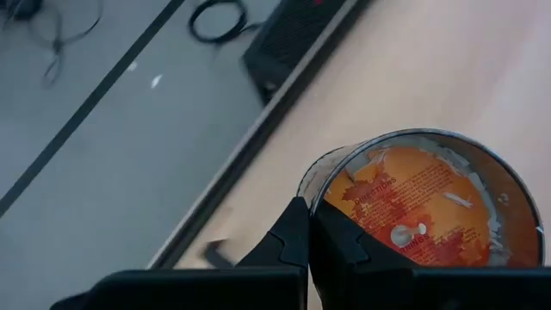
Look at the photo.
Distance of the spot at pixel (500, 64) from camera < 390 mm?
yes

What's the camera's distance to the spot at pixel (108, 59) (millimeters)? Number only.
1475

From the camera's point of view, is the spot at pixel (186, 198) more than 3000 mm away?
no

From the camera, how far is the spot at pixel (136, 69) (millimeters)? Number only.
1441

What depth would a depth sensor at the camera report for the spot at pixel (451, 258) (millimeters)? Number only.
118

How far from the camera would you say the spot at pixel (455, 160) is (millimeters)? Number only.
120

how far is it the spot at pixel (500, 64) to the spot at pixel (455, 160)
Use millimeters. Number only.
174

